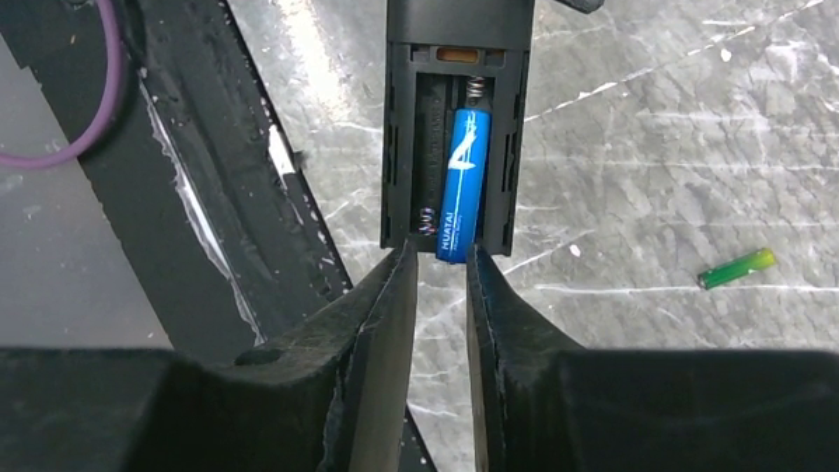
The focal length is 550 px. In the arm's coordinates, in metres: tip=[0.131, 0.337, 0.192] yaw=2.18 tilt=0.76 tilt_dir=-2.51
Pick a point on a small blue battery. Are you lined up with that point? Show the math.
Small blue battery: at (465, 177)
Going straight down, the gripper lands at: (440, 250)
Offset right in the picture: about 0.007 m
Offset up in the picture: about 0.021 m
Picture right, in the arm's axes = (cos(yaw), sin(yaw)) = (cos(2.18), sin(2.18)) = (-0.572, 0.820)
Picture up, in the arm's axes = (-sin(yaw), cos(yaw)) = (-0.820, -0.572)
Move = offset right * picture right + offset up * picture up = 0.007 * (-0.572, 0.820) + 0.021 * (-0.820, -0.572) = (-0.021, -0.006) m
Target = tip + move = (0.131, 0.337) + (-0.021, -0.006) = (0.110, 0.331) m
Distance to move = sqrt((-0.021)^2 + (-0.006)^2) = 0.022 m
Lined up (within 0.02 m)? 0.022 >= 0.02, so no
